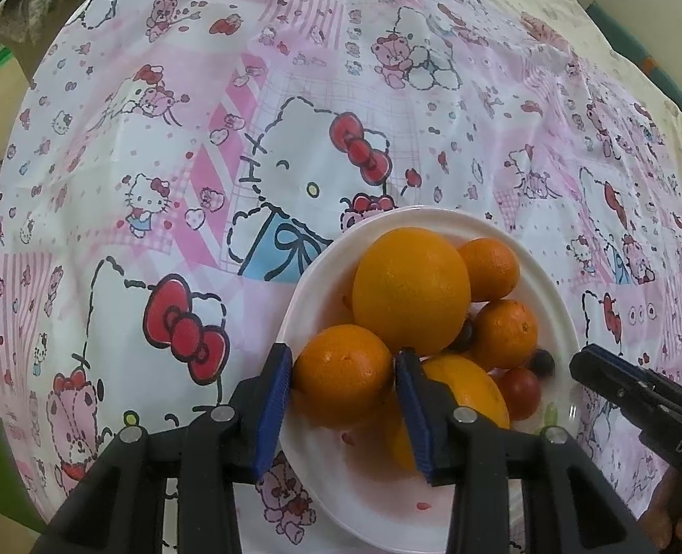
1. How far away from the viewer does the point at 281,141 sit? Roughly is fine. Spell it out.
seven inches
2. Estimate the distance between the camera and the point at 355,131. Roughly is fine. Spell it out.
eight inches
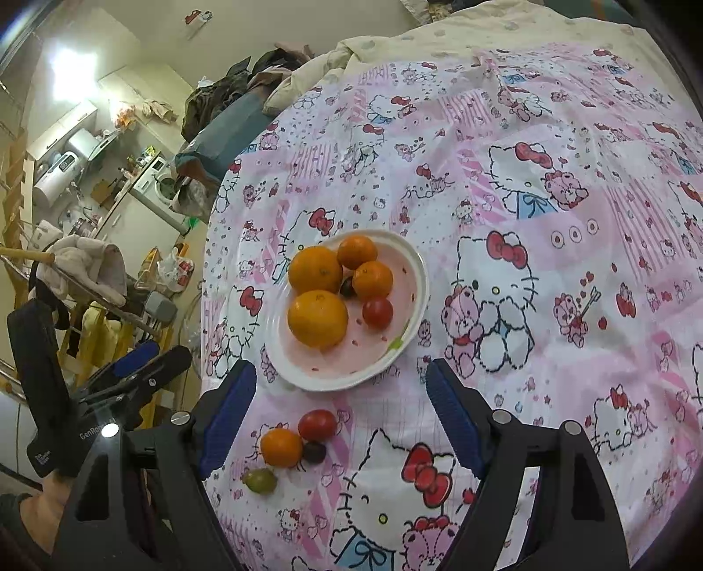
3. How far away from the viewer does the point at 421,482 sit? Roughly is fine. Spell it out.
six inches
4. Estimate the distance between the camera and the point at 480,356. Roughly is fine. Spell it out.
eight inches
